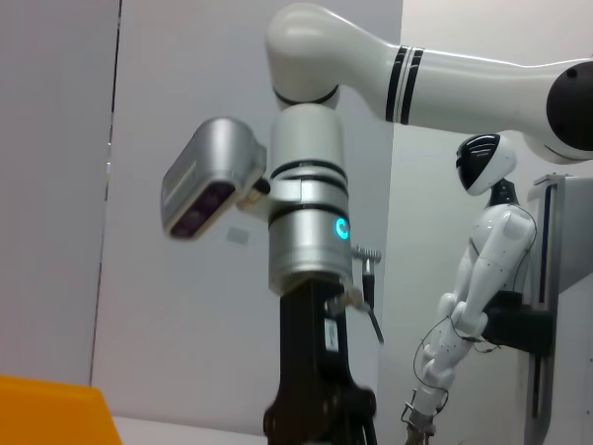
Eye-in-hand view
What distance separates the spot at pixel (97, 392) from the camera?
about 0.50 metres
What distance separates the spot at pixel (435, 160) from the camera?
about 2.43 metres
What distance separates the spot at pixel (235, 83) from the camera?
about 0.83 metres
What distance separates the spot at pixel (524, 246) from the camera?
about 1.83 metres
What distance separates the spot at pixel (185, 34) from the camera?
about 0.84 metres
